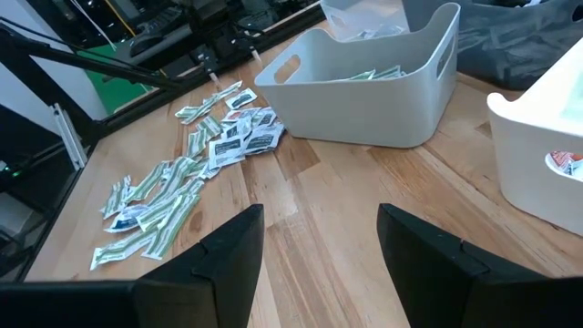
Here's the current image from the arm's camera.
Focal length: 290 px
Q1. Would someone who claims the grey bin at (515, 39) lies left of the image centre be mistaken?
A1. yes

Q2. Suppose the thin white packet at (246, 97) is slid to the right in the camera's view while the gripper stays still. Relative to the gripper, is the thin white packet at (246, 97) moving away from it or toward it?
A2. toward it

